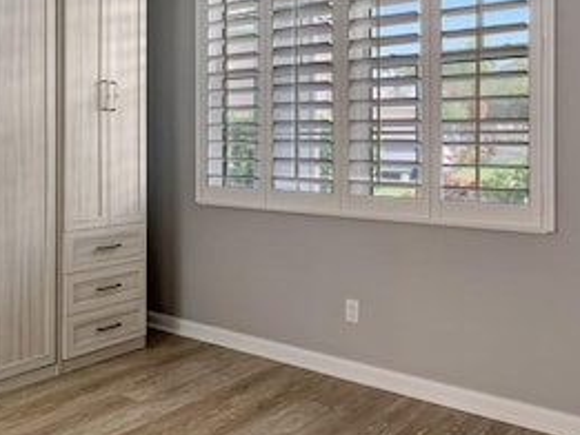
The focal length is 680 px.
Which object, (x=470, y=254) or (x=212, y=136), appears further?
(x=212, y=136)

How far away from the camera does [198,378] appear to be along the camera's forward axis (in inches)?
136

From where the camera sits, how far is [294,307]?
3.74 metres

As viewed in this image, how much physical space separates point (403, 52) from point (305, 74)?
0.50 metres

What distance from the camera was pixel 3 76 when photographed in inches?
112

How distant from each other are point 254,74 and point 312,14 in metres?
0.45

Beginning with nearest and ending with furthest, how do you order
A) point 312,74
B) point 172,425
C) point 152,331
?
point 172,425 → point 312,74 → point 152,331

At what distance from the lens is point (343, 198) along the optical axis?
11.3 ft

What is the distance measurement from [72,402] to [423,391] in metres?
1.58

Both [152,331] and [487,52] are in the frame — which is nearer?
[487,52]

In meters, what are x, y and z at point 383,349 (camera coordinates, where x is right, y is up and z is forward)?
(0.40, -0.60, 3.50)

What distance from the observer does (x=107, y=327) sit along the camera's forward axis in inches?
141

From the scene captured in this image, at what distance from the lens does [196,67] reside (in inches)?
153

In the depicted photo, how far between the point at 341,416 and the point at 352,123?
131 cm

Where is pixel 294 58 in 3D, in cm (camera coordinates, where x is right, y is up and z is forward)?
(2, 81, 352)

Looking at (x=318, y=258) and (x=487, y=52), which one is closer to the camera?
(x=487, y=52)

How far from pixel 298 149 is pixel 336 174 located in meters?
0.24

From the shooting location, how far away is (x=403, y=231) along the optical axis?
11.1 feet

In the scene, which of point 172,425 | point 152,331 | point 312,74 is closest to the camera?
point 172,425

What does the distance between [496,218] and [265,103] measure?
1.24 m

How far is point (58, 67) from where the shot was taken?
3.14 m

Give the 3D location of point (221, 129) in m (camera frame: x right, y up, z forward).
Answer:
(-0.39, 0.50, 3.85)
